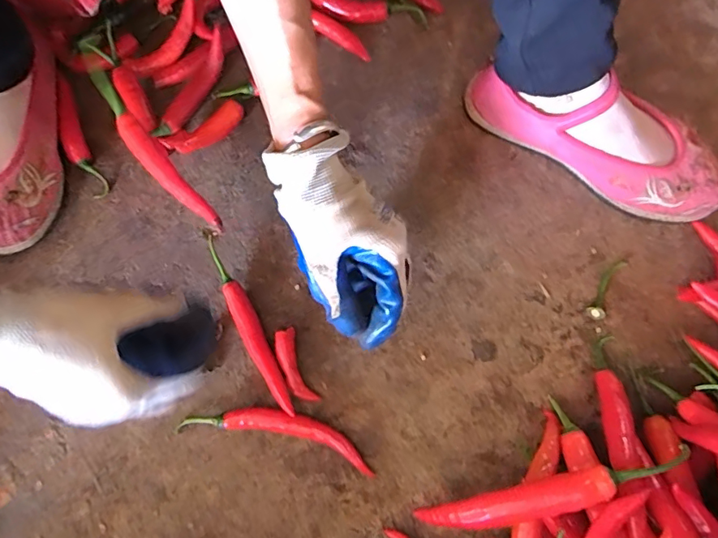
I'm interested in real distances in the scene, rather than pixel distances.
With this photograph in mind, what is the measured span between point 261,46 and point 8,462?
0.367m

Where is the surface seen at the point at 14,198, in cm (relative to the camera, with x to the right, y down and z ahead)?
(-28.3, -5.8, 39.7)

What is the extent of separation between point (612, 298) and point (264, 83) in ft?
1.083

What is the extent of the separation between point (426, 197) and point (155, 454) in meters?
0.312

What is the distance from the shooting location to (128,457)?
1.249 ft

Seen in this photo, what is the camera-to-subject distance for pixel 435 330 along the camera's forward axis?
16.17 inches

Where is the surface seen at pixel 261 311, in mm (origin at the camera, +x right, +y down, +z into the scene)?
(-83, 36, 411)

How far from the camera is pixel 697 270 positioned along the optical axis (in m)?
0.417

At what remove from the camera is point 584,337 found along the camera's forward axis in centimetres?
40.6

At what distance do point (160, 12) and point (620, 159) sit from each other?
17.64 inches

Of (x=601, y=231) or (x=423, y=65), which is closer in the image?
(x=601, y=231)

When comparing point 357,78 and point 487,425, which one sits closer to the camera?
point 487,425

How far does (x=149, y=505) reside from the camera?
1.213 ft

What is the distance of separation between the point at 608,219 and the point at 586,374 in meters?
0.139

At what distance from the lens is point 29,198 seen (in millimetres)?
403

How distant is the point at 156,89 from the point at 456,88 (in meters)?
0.286

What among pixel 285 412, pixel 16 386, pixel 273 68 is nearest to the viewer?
pixel 16 386

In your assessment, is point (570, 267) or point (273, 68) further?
point (570, 267)

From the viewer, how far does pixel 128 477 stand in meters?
0.376

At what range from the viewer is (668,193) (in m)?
0.397

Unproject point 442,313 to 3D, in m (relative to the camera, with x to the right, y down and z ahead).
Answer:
(0.071, 0.038, 0.414)

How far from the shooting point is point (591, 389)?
393 millimetres

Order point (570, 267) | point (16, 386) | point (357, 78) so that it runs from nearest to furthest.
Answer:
point (16, 386), point (570, 267), point (357, 78)
